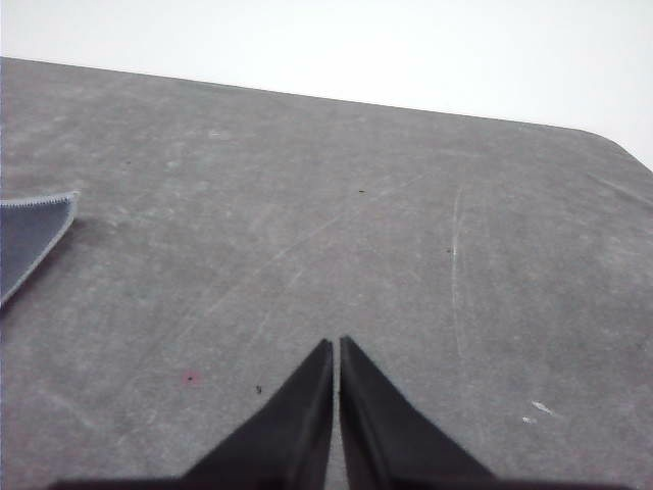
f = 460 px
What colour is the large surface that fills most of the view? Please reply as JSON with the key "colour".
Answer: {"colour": "grey"}
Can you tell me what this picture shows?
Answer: A mostly bare, scuffed surface with a few small marks, part of a flat item with a ridged edge at the left, and dark gripper fingers at the bottom.
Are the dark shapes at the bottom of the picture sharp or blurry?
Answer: Blurry and out of focus
What's the as-the-crow-flies distance from the point located at 31,235 to the spot at pixel 323,329? Round it.
Answer: 0.22 metres.
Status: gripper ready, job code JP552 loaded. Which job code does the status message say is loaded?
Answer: The loaded job code is JP552.
